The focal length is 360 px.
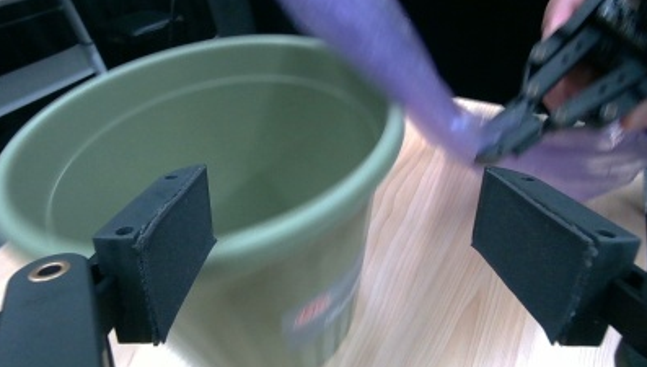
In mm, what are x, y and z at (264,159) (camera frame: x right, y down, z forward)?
(-54, -22, 324)

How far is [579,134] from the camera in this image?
20.9cm

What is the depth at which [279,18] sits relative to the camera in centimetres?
143.5

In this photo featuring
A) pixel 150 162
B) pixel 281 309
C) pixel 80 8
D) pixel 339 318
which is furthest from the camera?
pixel 80 8

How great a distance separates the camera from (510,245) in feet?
0.290

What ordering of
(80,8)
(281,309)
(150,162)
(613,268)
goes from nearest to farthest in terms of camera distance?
(613,268), (281,309), (150,162), (80,8)

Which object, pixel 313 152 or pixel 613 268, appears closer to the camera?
pixel 613 268

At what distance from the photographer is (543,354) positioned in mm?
277

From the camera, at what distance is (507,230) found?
8.9 cm

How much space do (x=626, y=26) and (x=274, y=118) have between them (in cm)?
23.4

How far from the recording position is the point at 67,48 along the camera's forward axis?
5.827 ft

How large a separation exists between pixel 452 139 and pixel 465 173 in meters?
0.254

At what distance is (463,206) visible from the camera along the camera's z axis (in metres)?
0.397

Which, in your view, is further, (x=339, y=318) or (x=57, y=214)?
(x=339, y=318)

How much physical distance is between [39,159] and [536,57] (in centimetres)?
29.6

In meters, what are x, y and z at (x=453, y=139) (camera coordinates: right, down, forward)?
(0.074, -0.025, 0.204)

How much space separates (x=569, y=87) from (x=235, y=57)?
242 mm

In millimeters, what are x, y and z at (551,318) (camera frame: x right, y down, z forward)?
(49, 29, 77)

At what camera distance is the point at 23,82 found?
1.590m

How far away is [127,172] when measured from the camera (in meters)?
0.263

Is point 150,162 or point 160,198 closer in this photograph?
point 160,198

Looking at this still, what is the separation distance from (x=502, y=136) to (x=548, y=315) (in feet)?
0.497

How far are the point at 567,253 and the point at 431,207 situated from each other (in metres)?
0.337
